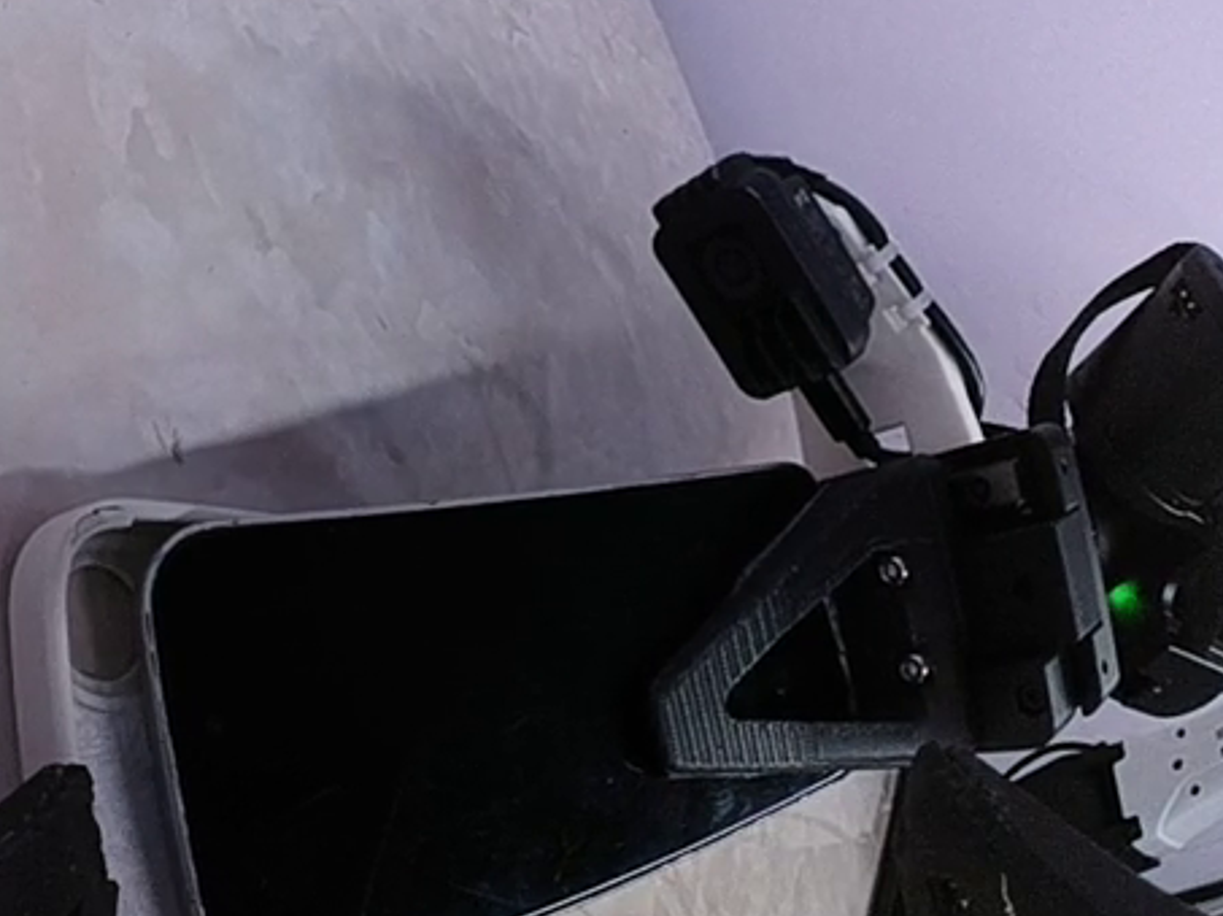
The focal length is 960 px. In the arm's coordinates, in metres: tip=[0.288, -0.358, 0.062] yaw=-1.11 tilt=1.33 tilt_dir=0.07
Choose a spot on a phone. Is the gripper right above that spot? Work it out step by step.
Phone: at (433, 701)
Where the gripper would land: (243, 842)
Offset right in the image ≈ 0.021 m
Offset up in the image ≈ 0.023 m
Image right, in the arm's axes = (cos(yaw), sin(yaw)) = (cos(-1.11), sin(-1.11)) = (0.445, -0.896)
Image up, in the arm's axes = (-sin(yaw), cos(yaw)) = (0.896, 0.445)
Move = offset right * image right + offset up * image up = 0.021 * (0.445, -0.896) + 0.023 * (0.896, 0.445) = (0.030, -0.009) m
New position = tip + move = (0.288, -0.358) + (0.030, -0.009) = (0.318, -0.367) m
Distance to move = sqrt(0.030^2 + (-0.009)^2) = 0.031 m
Lined up (within 0.02 m)? 0.031 >= 0.02, so no
